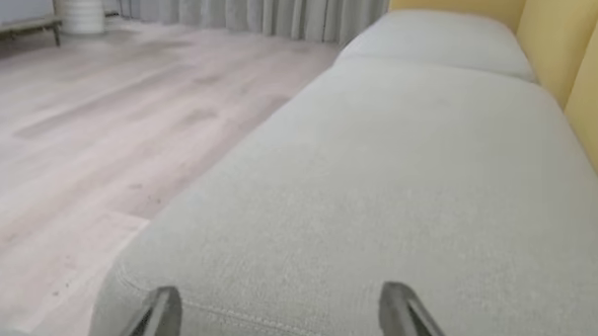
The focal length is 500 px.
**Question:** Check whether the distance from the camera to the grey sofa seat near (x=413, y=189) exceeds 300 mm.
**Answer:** Yes

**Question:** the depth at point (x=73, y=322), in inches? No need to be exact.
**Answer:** Roughly 33 in

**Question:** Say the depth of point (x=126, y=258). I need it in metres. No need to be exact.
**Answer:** Roughly 0.48 m

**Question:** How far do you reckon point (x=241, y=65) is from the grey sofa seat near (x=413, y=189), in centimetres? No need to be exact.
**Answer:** Roughly 228 cm

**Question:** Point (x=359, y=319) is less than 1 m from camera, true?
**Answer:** Yes

